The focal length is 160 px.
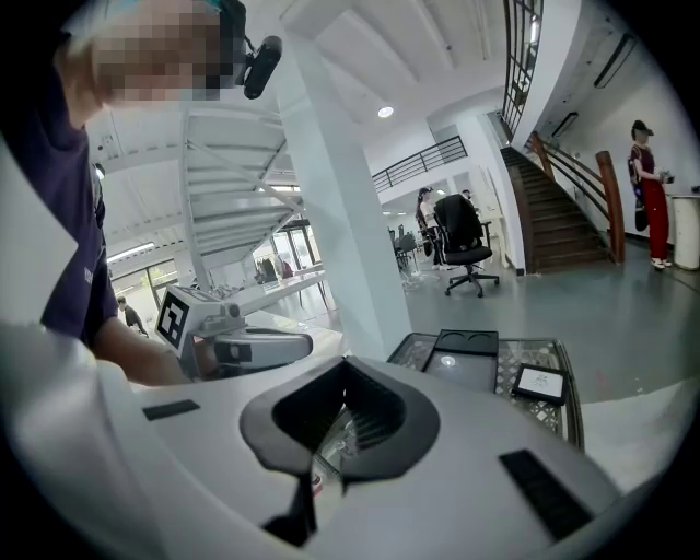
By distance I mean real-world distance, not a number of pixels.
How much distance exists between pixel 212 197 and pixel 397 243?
13.373 ft

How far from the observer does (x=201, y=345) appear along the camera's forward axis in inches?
5.09

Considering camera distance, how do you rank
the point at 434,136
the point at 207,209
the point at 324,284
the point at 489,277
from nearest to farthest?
the point at 207,209 < the point at 489,277 < the point at 324,284 < the point at 434,136

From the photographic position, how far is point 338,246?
60.7 cm

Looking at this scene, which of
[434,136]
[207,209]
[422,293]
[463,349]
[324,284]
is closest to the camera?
[463,349]

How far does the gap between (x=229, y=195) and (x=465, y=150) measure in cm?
648.9

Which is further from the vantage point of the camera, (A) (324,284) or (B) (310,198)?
(A) (324,284)

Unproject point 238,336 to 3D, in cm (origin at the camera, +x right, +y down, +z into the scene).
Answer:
(-12.0, 6.6, 15.7)

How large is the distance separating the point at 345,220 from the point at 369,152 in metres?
6.427

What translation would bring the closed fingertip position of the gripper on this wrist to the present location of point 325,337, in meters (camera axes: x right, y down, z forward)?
(-0.139, 0.335, 0.905)

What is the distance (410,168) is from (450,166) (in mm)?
1337

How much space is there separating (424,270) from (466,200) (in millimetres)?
1693

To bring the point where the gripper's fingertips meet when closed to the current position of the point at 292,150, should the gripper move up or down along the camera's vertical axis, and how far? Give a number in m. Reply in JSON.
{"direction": "up", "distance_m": 0.612}

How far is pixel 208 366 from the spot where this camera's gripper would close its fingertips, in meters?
0.149

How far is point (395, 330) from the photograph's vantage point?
2.203 feet

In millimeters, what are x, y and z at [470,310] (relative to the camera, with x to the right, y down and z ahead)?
(1163, 320, 1349)

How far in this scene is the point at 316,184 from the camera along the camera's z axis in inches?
22.93

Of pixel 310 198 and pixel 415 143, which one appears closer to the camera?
pixel 310 198

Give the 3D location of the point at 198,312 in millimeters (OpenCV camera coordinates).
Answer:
(-166, 40, 145)

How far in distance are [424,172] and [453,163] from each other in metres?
0.988

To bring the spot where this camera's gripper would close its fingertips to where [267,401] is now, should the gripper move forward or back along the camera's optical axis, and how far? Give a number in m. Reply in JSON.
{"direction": "back", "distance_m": 0.053}

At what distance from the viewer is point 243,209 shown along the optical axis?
0.693 m

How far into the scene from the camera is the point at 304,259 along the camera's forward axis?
17.118 ft

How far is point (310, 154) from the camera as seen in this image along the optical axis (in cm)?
55.4

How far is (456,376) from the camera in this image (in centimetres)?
36.1

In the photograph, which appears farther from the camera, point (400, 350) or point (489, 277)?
point (489, 277)

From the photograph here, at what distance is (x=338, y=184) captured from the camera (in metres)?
0.522
